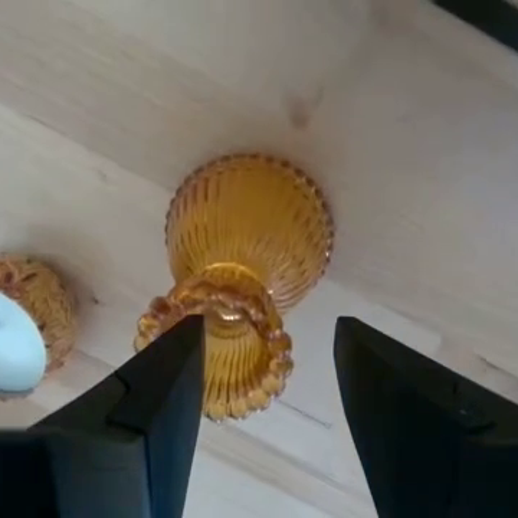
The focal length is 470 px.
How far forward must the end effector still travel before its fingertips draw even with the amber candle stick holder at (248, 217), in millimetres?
The amber candle stick holder at (248, 217): 57 mm.

